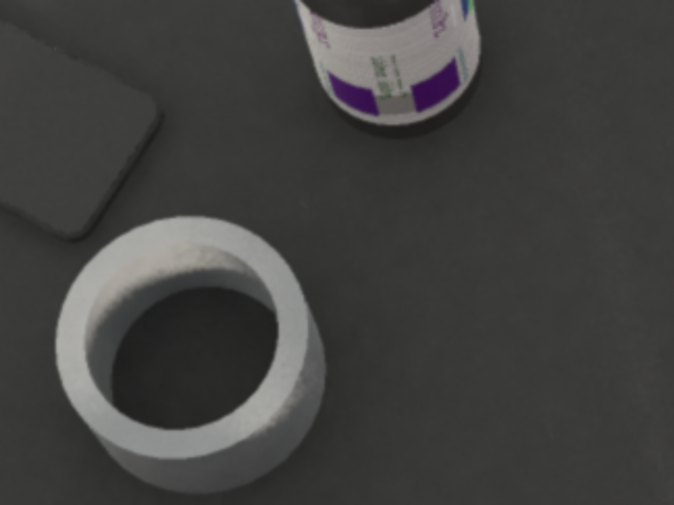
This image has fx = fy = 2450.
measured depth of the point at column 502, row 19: 102.0 cm
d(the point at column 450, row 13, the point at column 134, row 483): 22.2 cm
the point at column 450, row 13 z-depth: 93.3 cm
